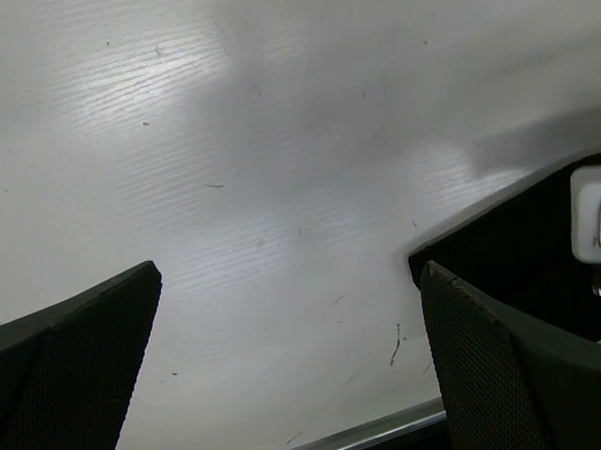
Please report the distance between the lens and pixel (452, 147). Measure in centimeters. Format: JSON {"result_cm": 31.1}
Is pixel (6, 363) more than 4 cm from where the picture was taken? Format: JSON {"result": true}
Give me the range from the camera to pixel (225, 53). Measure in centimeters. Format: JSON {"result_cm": 27.1}
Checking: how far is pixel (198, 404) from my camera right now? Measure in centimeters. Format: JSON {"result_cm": 36.2}
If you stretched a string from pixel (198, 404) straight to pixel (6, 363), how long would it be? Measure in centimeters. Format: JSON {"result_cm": 31.3}
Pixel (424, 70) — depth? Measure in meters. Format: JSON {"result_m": 0.290}
